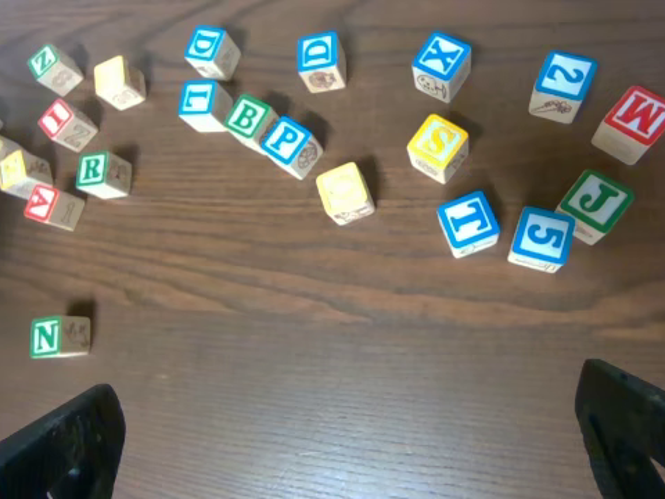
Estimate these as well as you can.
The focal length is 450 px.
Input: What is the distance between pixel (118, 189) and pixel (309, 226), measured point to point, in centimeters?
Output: 17 cm
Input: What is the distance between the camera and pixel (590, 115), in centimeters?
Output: 30 cm
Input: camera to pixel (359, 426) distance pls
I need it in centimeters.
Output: 30 cm
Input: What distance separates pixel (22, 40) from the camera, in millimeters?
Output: 479 mm
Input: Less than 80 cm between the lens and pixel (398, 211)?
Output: yep
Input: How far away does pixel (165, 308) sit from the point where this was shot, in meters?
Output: 0.36 m
